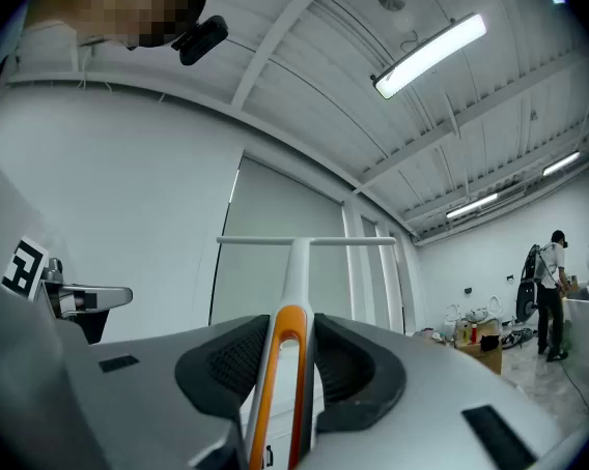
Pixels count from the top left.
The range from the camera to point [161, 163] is 0.822 metres.
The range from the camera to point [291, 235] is 1.444 metres.
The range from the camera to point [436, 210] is 2.454 metres.
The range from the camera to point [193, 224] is 0.859 metres.
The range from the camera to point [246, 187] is 1.316 metres.
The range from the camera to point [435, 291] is 3.047 metres.
